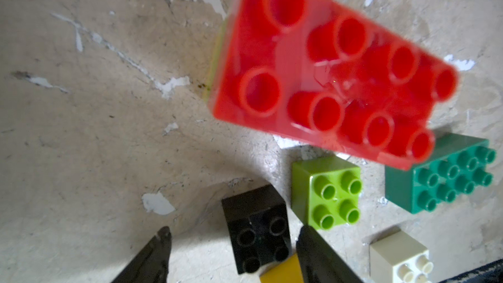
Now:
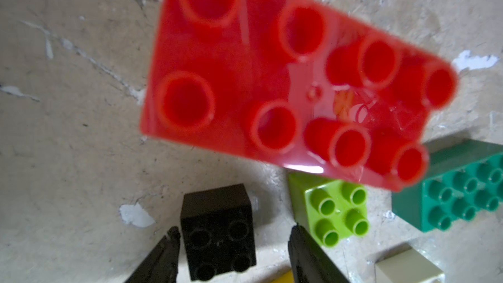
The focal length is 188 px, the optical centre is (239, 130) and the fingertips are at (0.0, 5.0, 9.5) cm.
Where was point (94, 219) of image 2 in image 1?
[117, 207]
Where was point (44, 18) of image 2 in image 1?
[75, 12]
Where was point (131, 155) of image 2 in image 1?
[154, 146]
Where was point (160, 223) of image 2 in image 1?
[180, 210]
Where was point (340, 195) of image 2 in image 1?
[339, 185]
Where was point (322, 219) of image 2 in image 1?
[321, 205]
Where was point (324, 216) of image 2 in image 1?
[324, 201]
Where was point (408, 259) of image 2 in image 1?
[398, 239]
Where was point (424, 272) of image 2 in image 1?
[412, 249]
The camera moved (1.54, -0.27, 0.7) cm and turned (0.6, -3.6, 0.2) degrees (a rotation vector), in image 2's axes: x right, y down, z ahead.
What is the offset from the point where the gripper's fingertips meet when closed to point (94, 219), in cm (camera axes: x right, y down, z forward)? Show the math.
In image 1: (117, 207)
Lens distortion: small
With the camera's turn undone = (117, 207) rotated by (-0.6, 3.6, -0.2) degrees = (133, 207)
Parallax in x = 133 - 94 = 39 px
Pixels from centre = 133 - 239 = -106 px
Depth = (focal length × move right - pixels from centre × move ahead) / parallax = (188 × 1.54 - (-106) × 0.7) / 39 = (289.52 - (-74.2)) / 39 = 363.72 / 39 = 9.3 cm
Right of the camera ≈ -7.2 cm
Down from the camera ≈ 4.1 cm
From the fingertips = (right, down, depth) - fingertips = (-7.2, 4.1, 9.3) - (0.0, 5.0, 9.5) = (-7.2, -0.9, -0.2) cm
Would closing now pinch that exact spot? no
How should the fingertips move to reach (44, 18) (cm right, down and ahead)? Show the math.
In image 1: (75, 12)
Lens distortion: small
With the camera's turn undone = (75, 12) rotated by (-0.6, 3.6, -0.2) degrees = (95, 21)
Parallax in x = 95 - 44 = 51 px
Pixels from centre = 95 - 239 = -144 px
Depth = (focal length × move right - pixels from centre × move ahead) / parallax = (188 × 1.54 - (-144) × 0.7) / 51 = (289.52 - (-100.8)) / 51 = 390.32 / 51 = 7.7 cm
Right of the camera ≈ -8.0 cm
Down from the camera ≈ -4.3 cm
From the fingertips = (right, down, depth) - fingertips = (-8.0, -4.3, 7.7) - (0.0, 5.0, 9.5) = (-8.0, -9.3, -1.8) cm
Would closing now pinch that exact spot? no
